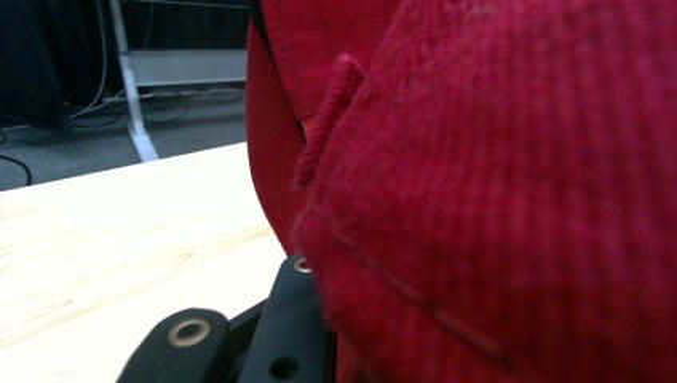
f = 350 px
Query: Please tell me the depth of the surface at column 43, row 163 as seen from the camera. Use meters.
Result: approximately 1.334 m
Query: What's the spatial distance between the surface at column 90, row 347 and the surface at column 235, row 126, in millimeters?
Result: approximately 1706 mm
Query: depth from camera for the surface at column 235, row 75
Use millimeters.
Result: approximately 1839 mm
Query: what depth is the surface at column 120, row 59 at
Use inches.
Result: approximately 55.5 in
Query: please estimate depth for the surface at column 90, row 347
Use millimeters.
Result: approximately 258 mm
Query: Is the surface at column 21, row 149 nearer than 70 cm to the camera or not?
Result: no
